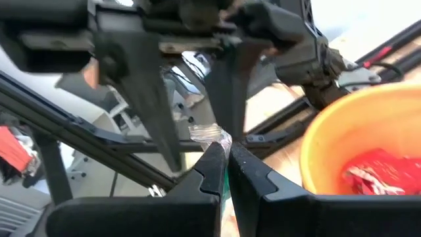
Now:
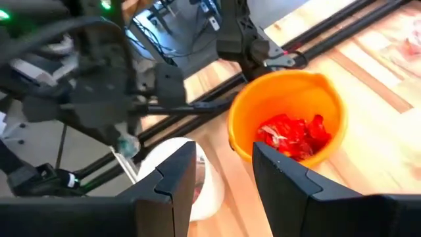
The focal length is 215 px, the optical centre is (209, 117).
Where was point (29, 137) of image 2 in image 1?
[89, 170]
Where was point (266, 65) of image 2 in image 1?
[338, 85]
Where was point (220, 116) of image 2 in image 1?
[280, 153]
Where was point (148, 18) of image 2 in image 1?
[195, 55]
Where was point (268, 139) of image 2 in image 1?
[362, 188]
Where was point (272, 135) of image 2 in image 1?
[370, 182]
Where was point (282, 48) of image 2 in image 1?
[357, 63]
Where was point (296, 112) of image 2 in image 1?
[401, 147]
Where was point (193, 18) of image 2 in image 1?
hidden
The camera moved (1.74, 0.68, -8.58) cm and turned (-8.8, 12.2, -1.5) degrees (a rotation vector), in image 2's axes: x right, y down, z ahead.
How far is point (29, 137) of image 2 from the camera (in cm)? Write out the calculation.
In image 1: (89, 170)
Lens distortion: small
Corrected for the turn = (89, 170) rotated by (8.8, -12.2, 1.5) degrees = (23, 137)
Shift in x = 23 - 29 = -6 px, too small to triangulate
Estimated depth ~ 284.1 cm
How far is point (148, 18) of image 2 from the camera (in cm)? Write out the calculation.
In image 1: (195, 55)
Lens distortion: small
Corrected for the turn = (195, 55) rotated by (8.8, -12.2, 1.5) degrees = (148, 13)
Shift in y = 13 - 18 = -5 px, too small to triangulate
Estimated depth ~ 255.3 cm
